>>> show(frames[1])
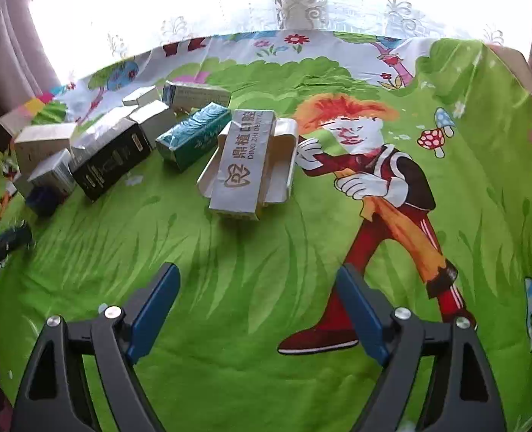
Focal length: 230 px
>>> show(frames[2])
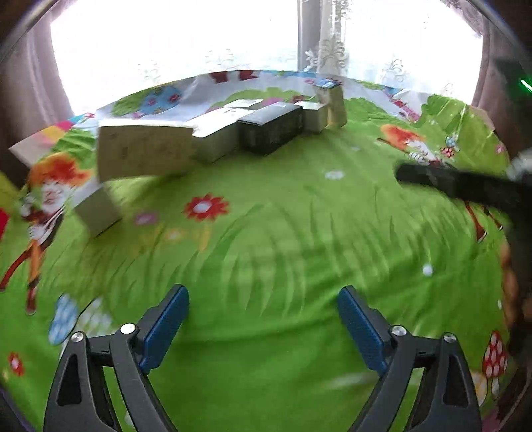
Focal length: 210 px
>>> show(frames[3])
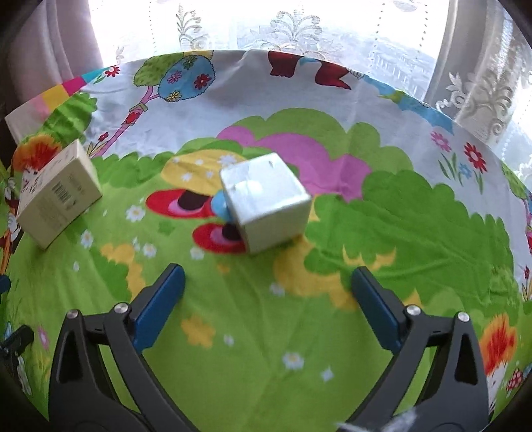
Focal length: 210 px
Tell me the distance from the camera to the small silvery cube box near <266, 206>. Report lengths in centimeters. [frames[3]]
roughly 10 centimeters

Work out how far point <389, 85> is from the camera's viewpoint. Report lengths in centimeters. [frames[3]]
roughly 18 centimeters

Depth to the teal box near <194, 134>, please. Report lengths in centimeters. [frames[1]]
roughly 18 centimeters

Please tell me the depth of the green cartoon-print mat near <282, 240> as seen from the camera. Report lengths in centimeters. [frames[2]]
roughly 15 centimeters

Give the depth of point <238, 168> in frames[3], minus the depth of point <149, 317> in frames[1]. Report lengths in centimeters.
4 centimeters

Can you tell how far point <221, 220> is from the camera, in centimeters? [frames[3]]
roughly 14 centimeters

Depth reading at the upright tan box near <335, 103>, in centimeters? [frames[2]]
roughly 24 centimeters

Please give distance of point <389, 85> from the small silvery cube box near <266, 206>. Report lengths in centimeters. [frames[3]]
roughly 22 centimeters

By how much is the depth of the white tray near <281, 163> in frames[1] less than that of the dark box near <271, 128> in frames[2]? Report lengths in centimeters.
4 centimeters

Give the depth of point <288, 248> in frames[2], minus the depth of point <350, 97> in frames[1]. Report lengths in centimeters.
-10 centimeters

